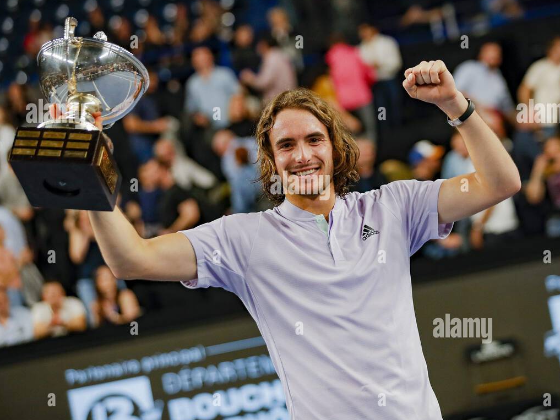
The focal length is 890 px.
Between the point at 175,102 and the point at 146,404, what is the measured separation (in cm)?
398

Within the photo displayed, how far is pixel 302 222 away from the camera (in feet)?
9.38

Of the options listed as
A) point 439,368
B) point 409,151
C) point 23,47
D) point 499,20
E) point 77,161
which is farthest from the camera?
point 23,47

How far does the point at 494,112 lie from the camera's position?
805cm

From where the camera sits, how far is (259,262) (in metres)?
2.78

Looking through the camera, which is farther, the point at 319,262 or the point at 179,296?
the point at 179,296

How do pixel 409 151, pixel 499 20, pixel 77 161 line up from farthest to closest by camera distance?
pixel 499 20, pixel 409 151, pixel 77 161

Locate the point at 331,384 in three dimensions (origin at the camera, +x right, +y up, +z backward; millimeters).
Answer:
(150, -513, -2606)

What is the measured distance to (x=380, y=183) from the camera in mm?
7429

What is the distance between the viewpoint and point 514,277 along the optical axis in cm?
615

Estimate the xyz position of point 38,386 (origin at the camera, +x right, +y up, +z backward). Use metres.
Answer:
(-1.69, -1.24, -6.24)

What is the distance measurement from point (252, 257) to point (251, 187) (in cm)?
486

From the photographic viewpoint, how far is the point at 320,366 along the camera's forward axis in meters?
2.63

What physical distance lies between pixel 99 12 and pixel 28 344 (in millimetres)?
7804

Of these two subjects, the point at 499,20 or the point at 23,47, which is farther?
the point at 23,47

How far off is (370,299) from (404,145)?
575 centimetres

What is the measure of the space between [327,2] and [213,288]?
217 inches

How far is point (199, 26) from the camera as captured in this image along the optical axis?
450 inches

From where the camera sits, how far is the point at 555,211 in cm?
721

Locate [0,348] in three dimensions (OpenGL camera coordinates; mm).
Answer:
(-1980, -983, -6334)

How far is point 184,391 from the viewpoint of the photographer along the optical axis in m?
6.15

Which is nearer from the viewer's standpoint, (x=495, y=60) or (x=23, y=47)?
(x=495, y=60)

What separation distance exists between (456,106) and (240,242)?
793 millimetres
